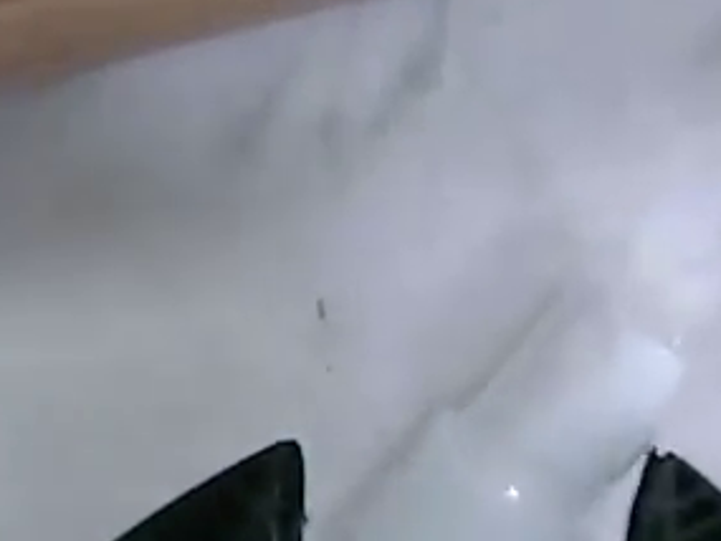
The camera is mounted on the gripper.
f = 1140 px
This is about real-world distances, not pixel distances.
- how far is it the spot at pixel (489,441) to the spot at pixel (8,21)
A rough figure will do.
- 8 cm
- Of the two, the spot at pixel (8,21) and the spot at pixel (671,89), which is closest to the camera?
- the spot at pixel (8,21)
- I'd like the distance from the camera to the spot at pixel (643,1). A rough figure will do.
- 13 cm
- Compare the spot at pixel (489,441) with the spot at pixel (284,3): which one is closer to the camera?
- the spot at pixel (284,3)
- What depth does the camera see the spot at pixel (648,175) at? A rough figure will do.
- 13 cm
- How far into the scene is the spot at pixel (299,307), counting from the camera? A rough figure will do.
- 14 cm
